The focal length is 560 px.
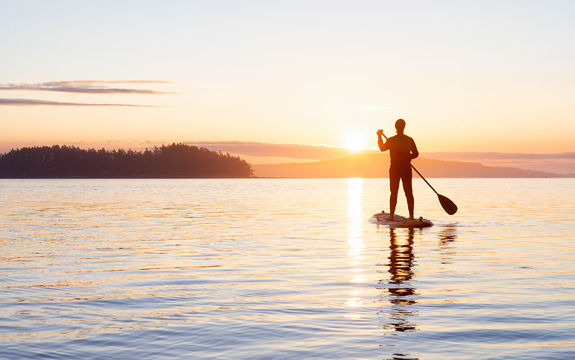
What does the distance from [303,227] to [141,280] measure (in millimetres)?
11201

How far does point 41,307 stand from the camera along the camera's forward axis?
26.0ft

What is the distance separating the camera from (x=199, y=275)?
1066cm

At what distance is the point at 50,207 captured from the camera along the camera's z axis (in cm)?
3291

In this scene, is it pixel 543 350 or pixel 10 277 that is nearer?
pixel 543 350

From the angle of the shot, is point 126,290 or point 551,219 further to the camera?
point 551,219

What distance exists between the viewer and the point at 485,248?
47.4ft

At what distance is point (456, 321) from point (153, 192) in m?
58.8

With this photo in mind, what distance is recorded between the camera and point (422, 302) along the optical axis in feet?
26.6

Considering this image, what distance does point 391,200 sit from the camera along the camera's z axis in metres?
20.6

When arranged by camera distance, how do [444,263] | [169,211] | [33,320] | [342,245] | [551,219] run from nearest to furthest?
[33,320], [444,263], [342,245], [551,219], [169,211]

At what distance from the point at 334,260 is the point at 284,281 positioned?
8.94 feet

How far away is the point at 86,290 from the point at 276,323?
3753 mm

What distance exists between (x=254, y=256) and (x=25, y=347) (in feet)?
24.2

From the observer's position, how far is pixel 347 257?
12.9m

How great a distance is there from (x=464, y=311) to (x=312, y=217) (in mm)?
18145

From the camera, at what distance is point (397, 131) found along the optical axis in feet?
66.8

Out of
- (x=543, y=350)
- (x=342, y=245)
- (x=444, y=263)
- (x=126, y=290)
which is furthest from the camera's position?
(x=342, y=245)

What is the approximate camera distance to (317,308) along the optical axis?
7.84 meters

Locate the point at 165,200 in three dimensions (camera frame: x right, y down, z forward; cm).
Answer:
(-928, 159, 4262)

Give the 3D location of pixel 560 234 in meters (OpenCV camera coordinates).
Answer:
(8.75, 1.73, 17.92)

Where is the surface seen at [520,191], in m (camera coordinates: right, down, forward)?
(28.95, 1.37, 69.50)

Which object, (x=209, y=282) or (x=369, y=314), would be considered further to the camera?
(x=209, y=282)
